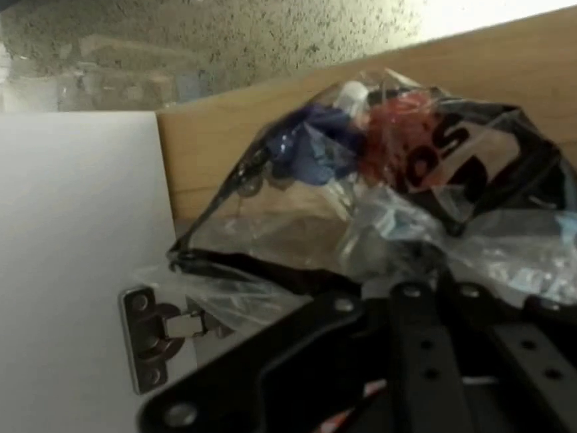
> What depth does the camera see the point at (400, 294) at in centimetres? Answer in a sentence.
The point at (400, 294) appears at a camera distance of 12.5 centimetres.
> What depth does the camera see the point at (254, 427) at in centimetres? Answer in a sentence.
The point at (254, 427) appears at a camera distance of 8.6 centimetres.
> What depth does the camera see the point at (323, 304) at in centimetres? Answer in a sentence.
The point at (323, 304) appears at a camera distance of 11.9 centimetres.
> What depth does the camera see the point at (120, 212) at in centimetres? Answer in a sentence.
The point at (120, 212) appears at a camera distance of 28.8 centimetres.
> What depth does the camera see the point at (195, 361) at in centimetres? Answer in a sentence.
The point at (195, 361) appears at a camera distance of 31.0 centimetres.
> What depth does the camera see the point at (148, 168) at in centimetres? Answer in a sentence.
The point at (148, 168) appears at a camera distance of 30.3 centimetres.
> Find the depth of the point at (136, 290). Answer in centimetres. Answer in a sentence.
The distance between the lens and the point at (136, 290) is 28.2 centimetres.
